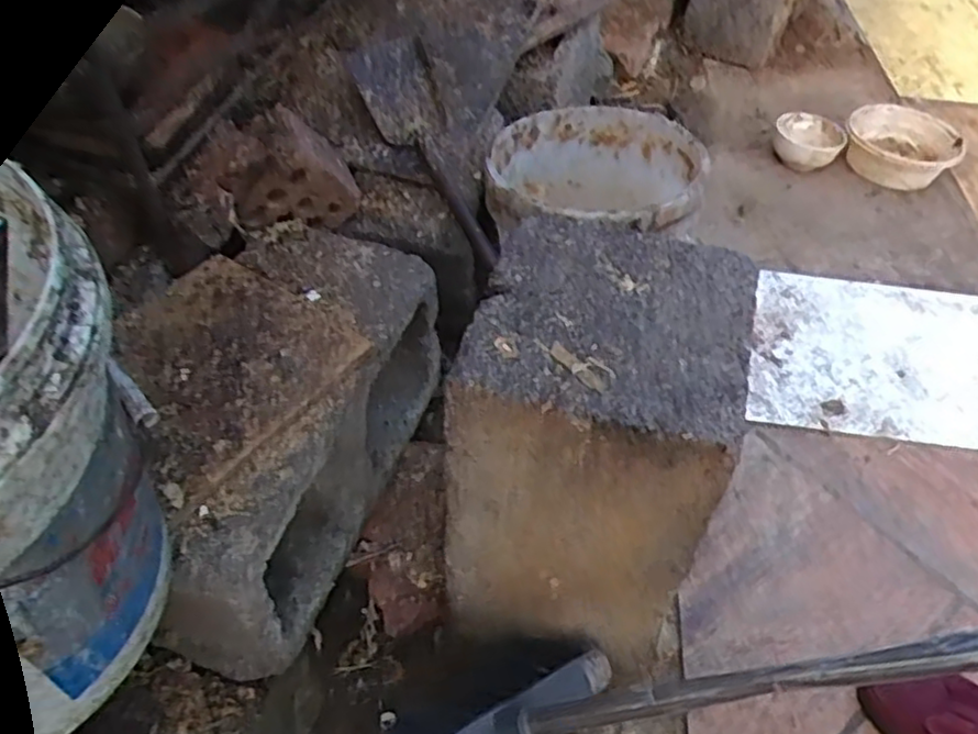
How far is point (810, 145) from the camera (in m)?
1.282
